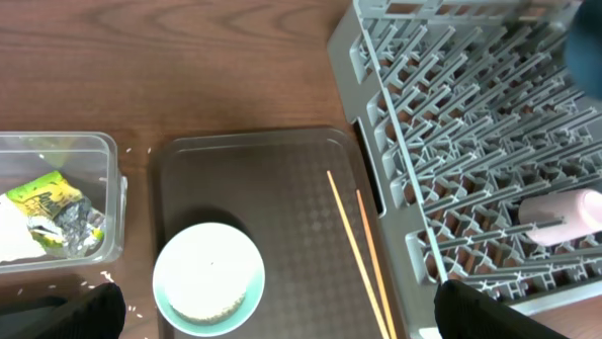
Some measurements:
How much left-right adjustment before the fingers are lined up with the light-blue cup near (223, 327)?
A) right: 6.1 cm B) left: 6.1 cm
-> B
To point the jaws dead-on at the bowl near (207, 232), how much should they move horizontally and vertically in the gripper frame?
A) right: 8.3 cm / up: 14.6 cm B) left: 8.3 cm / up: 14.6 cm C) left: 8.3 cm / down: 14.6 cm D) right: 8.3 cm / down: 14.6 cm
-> C
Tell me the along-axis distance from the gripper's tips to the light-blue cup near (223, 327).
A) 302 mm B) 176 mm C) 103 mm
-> B
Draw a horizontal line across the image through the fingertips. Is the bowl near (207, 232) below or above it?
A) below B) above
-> B
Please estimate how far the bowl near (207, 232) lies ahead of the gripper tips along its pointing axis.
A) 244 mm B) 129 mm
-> A
